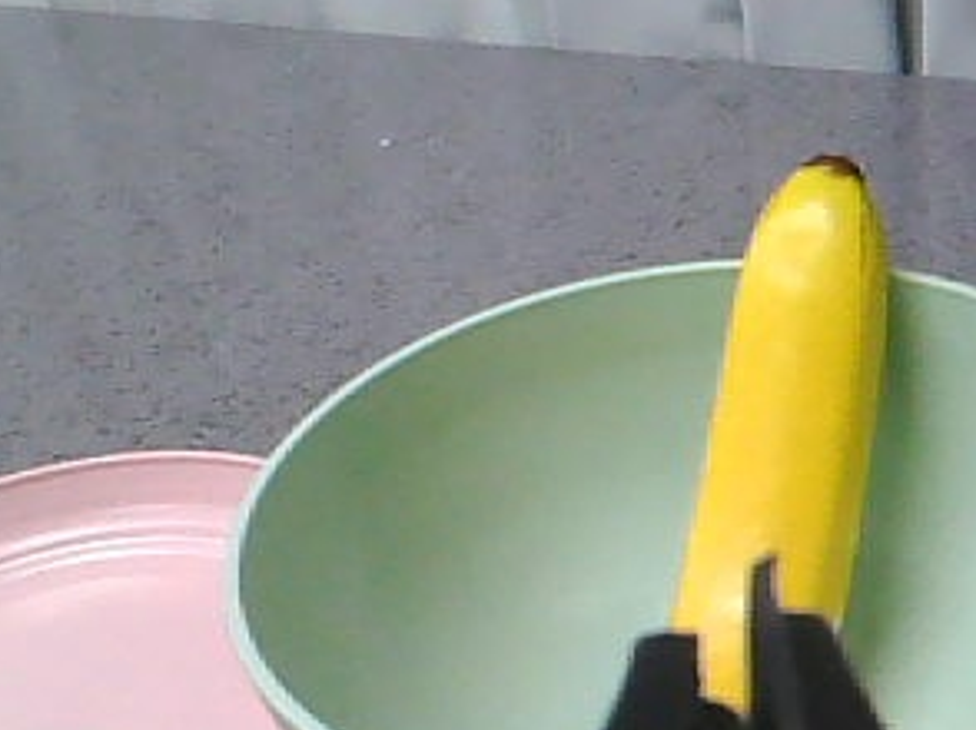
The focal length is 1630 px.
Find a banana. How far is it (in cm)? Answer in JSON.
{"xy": [785, 416], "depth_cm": 38.0}
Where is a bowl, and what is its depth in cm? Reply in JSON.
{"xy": [489, 509], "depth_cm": 41.6}
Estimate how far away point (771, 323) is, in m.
0.387
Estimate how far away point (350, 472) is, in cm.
38.3
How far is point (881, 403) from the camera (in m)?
0.419
